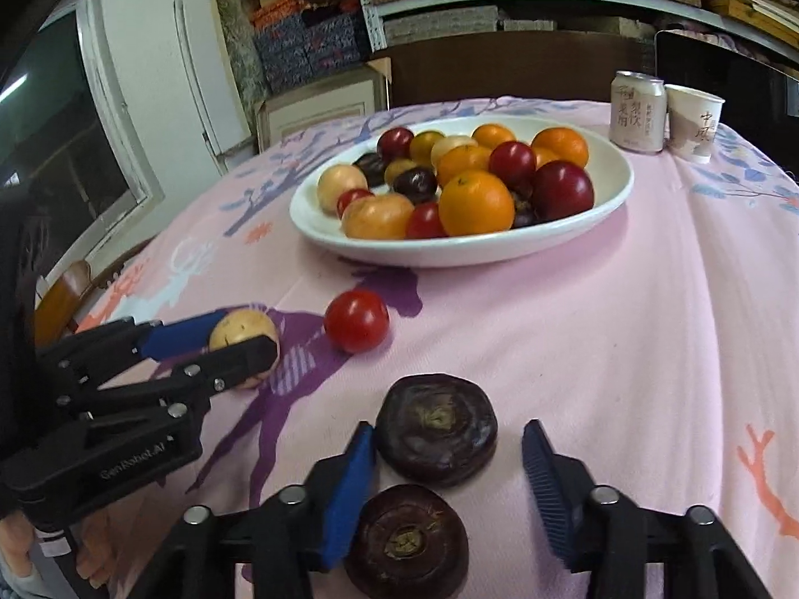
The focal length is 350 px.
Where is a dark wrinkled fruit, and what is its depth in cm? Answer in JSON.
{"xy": [406, 557], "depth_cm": 8.7}
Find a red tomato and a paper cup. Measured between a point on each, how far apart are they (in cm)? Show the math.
Red tomato: at (356, 317), depth: about 14.9 cm
Paper cup: at (696, 110), depth: about 22.9 cm
Gap across the image: about 37.8 cm
Depth gap = 22.9 - 14.9 = 8.0 cm
Total distance = sqrt(gap across the image^2 + depth gap^2) = sqrt(37.8^2 + 8.0^2) = 38.6 cm
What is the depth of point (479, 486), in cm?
11.7
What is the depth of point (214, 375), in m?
0.12
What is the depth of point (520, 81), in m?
0.84
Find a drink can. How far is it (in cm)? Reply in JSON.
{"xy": [637, 94], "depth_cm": 24.7}
